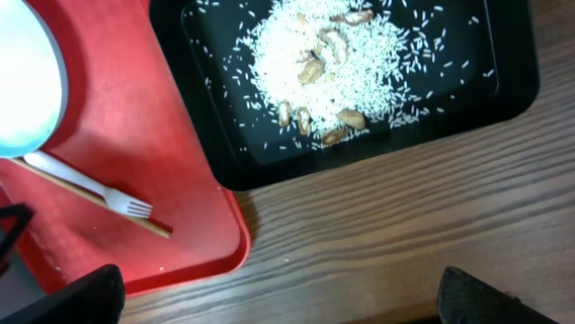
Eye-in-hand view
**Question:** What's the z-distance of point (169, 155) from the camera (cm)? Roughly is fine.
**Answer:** approx. 34 centimetres

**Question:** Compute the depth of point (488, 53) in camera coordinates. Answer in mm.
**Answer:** approx. 274 millimetres

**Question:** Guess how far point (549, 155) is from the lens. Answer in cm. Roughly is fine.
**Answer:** approx. 29 centimetres

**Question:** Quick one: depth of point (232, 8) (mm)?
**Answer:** approx. 289 millimetres

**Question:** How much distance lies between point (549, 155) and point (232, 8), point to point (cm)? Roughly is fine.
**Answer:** approx. 31 centimetres

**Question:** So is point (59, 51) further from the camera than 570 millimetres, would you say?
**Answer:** no

